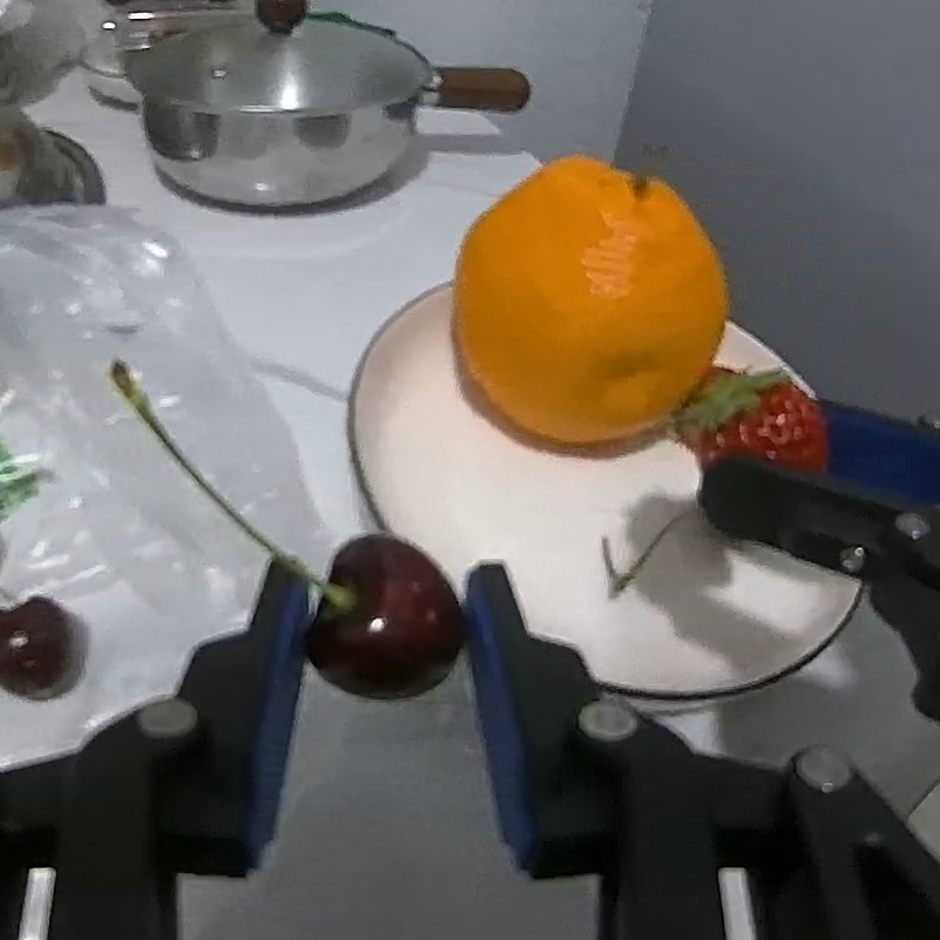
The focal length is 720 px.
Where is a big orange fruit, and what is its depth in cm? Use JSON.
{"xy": [592, 281], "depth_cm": 19.8}
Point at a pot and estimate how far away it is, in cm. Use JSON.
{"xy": [271, 110], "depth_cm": 31.1}
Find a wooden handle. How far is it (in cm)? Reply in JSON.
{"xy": [500, 89], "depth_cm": 39.2}
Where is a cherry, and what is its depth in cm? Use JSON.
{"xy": [31, 641], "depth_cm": 16.4}
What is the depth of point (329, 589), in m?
0.11
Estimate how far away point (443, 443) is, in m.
0.24
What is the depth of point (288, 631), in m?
0.10
